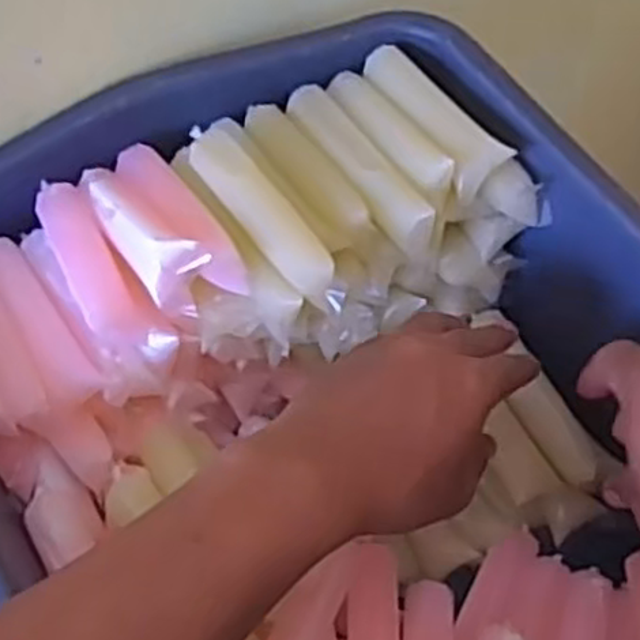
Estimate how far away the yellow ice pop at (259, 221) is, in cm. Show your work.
Endpoints: (198, 133), (323, 299)
True size ~ 10.5 cm
Size in the image = sqrt((323 - 198)**2 + (299 - 133)**2) = 208 px
Focal length ~ 950 px
Distance from the camera = focal length * true size / size in the image = 950 * 10.5 / 208 = 48.0 cm
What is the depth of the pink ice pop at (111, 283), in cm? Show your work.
Endpoints: (40, 190), (162, 371)
True size ~ 11.2 cm
Size in the image = sqrt((162 - 40)**2 + (371 - 190)**2) = 218 px
Distance from the camera = focal length * true size / size in the image = 950 * 11.2 / 218 = 48.8 cm
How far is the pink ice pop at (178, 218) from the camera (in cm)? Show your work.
Endpoints: (127, 149), (246, 293)
True size ~ 9.5 cm
Size in the image = sqrt((246 - 127)**2 + (293 - 149)**2) = 187 px
Distance from the camera = focal length * true size / size in the image = 950 * 9.5 / 187 = 48.3 cm
